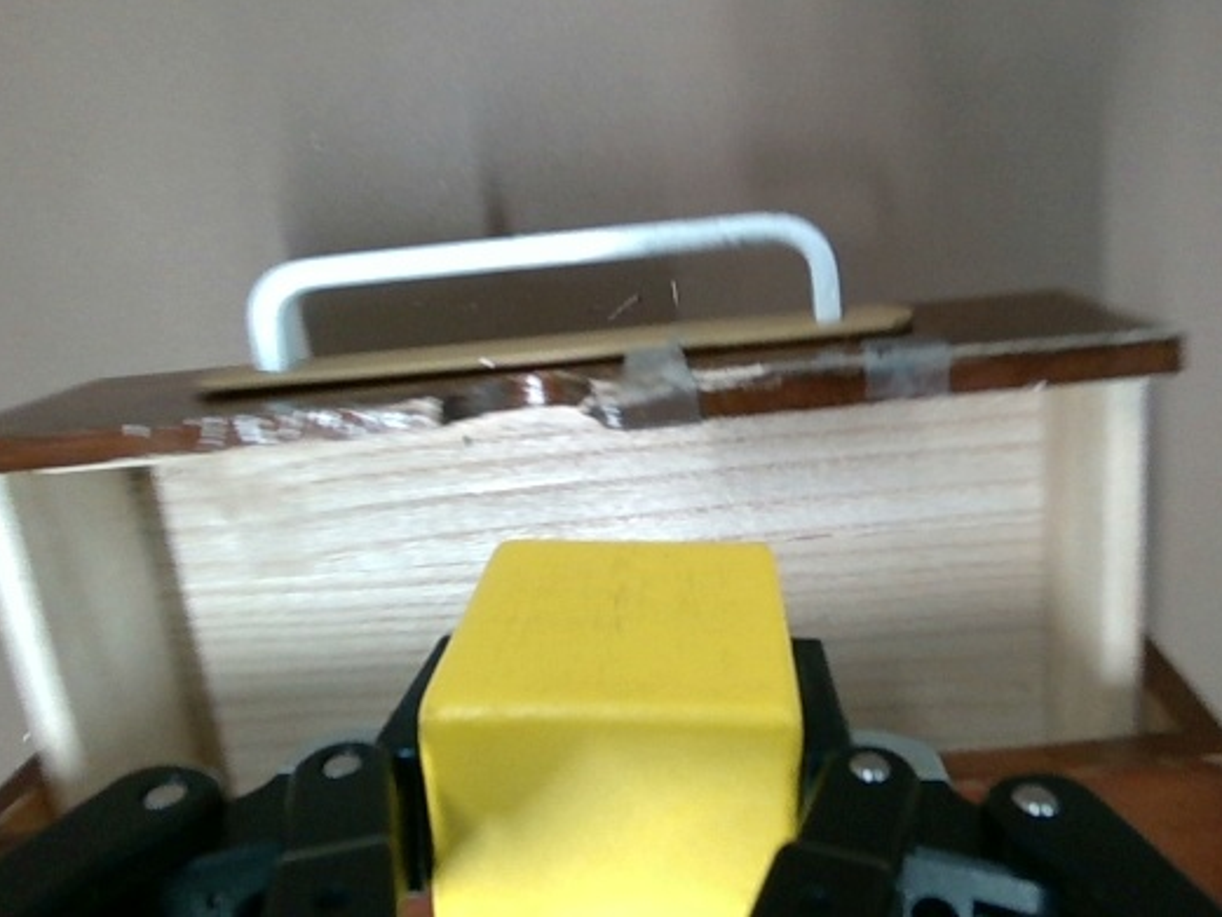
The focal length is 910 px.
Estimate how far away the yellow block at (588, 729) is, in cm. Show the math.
Actual span ~ 4.9 cm
Edge pixels: (421, 729), (800, 729)
Span in the image = 800 - 421 = 379 px
Distance = focal length * actual span / span in the image = 910 * 4.9 / 379 = 11.8 cm
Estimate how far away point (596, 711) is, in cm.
11.7
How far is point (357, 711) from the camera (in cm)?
32.5
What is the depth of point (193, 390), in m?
0.269
